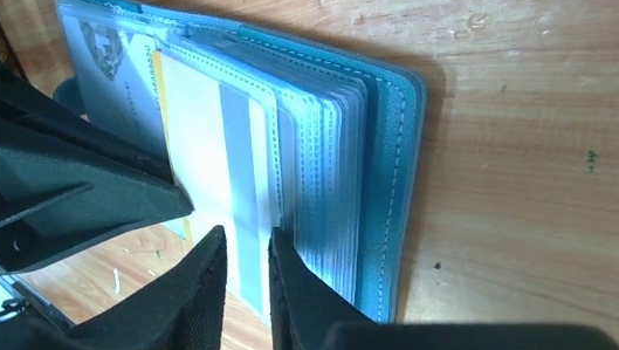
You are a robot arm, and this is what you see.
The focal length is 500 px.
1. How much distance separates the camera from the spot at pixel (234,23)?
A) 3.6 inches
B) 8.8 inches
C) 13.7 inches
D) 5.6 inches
D) 5.6 inches
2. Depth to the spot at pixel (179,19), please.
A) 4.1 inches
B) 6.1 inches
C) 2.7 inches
B) 6.1 inches
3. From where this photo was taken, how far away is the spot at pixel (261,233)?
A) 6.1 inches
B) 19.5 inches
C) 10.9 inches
A) 6.1 inches
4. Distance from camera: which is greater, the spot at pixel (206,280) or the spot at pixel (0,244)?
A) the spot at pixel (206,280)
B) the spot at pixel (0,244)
B) the spot at pixel (0,244)
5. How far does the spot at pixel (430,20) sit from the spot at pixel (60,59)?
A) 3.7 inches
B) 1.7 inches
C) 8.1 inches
C) 8.1 inches
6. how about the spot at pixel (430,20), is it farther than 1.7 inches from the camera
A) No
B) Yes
B) Yes
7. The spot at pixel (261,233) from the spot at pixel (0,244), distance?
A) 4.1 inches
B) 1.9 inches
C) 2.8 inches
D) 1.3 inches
A) 4.1 inches
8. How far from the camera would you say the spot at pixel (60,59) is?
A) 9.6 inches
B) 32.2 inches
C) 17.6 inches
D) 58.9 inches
A) 9.6 inches
